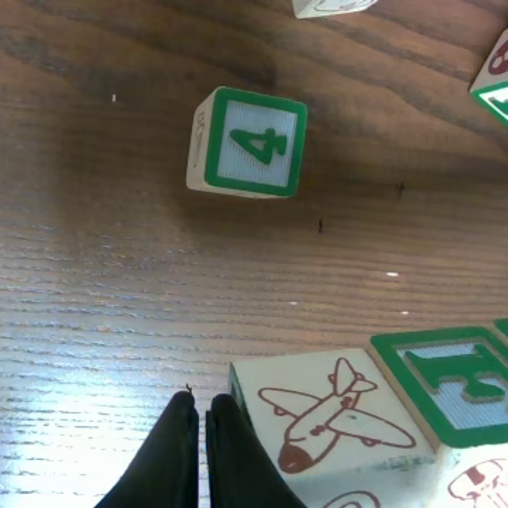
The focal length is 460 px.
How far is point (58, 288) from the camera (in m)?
0.158
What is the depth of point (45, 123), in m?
0.152
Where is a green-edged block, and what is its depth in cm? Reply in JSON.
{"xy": [438, 359], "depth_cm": 9.4}
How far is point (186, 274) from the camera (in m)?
0.168
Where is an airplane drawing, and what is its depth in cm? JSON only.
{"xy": [329, 421], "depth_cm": 8.4}
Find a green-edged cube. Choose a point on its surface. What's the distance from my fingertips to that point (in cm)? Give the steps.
Where the fingertips would meet: at (200, 417), depth ≈ 9.5 cm
Green-edged cube: at (247, 143), depth ≈ 13.7 cm
Ahead = object depth − fingertip depth = 13.7 − 9.5 = 4.2 cm
Right of the fingertips ≈ 1.4 cm
Down from the fingertips ≈ -6.7 cm
Distance = √(ahead² + right² + down²) = √(4.2² + 1.4² + (-6.7)²) = 8.0 cm
